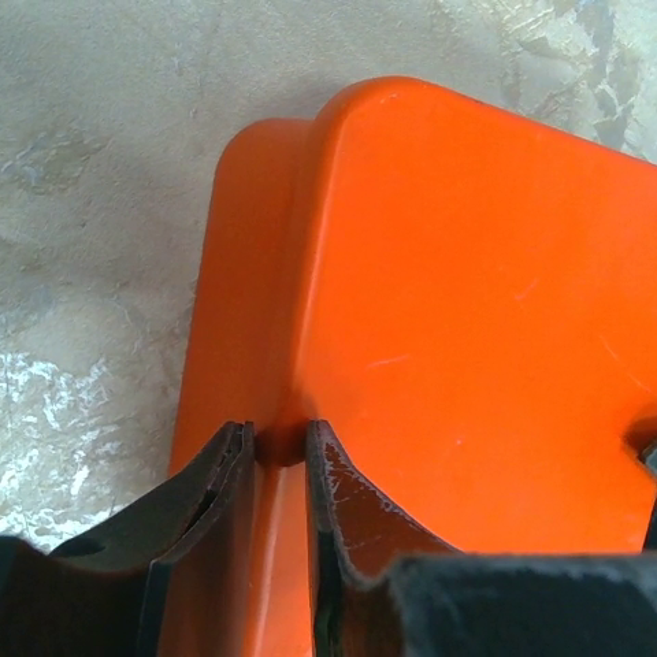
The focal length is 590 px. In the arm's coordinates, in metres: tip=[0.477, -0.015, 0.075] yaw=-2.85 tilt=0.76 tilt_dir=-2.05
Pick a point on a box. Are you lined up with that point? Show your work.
Box: pixel (501, 315)
Where the gripper would land if lowered straight down: (235, 400)
Offset right in the picture ≈ 0.073 m
Offset up in the picture ≈ 0.022 m
Picture right, in the arm's axes = (cos(yaw), sin(yaw)) = (cos(-2.85), sin(-2.85)) = (-0.958, -0.287)
Picture up, in the arm's axes = (-sin(yaw), cos(yaw)) = (0.287, -0.958)
Move = offset right × picture right + offset up × picture up = 0.073 × (-0.958, -0.287) + 0.022 × (0.287, -0.958) = (-0.064, -0.042) m
Goal = tip + move = (0.477, -0.015) + (-0.064, -0.042) = (0.413, -0.057) m
Length of the move = √((-0.064)² + (-0.042)²) = 0.077 m
Lined up (within 0.02 m)? 0.077 ≥ 0.02, so no
